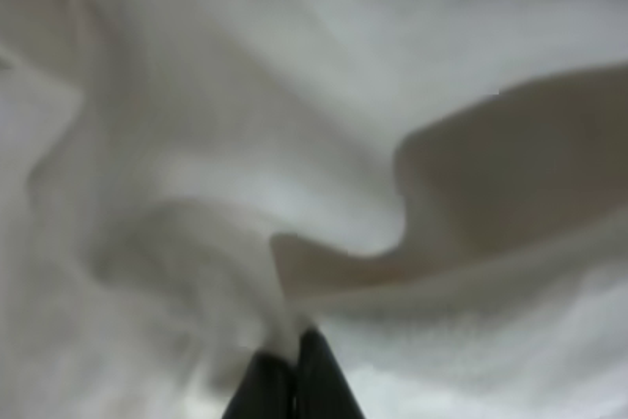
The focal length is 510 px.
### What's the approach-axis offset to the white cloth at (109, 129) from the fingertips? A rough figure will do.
0.02 m ahead.

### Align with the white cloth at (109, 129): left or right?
I'm going with left.

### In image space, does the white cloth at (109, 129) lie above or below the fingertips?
The white cloth at (109, 129) appears above the fingertips in the frame.

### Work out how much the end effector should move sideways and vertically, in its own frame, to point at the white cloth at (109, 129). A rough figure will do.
It's 0.03 m to the left and 0.04 m up.

